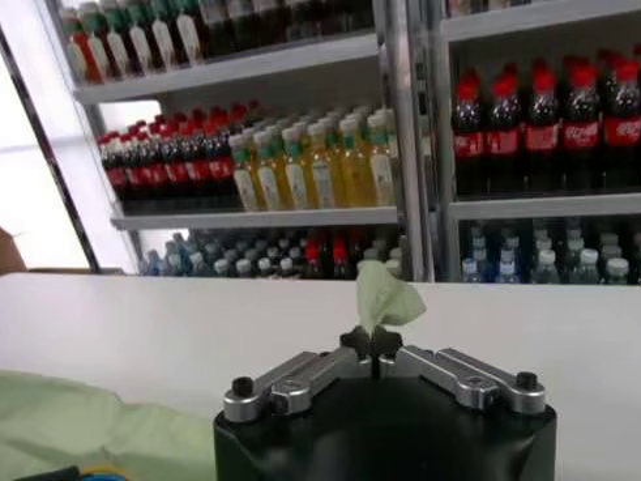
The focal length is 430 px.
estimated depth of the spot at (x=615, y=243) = 35 inches
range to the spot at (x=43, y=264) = 107 inches
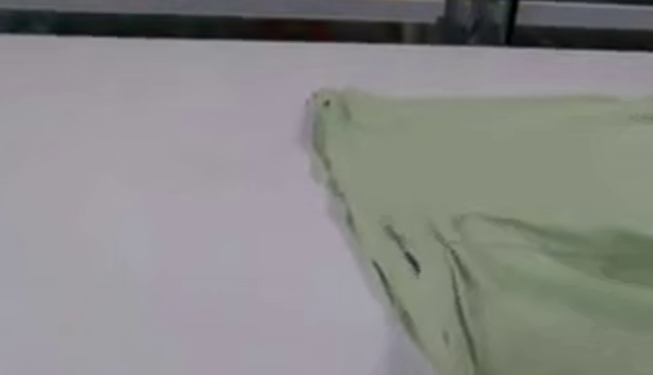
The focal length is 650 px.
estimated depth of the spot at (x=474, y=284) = 11 inches
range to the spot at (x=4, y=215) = 12 inches
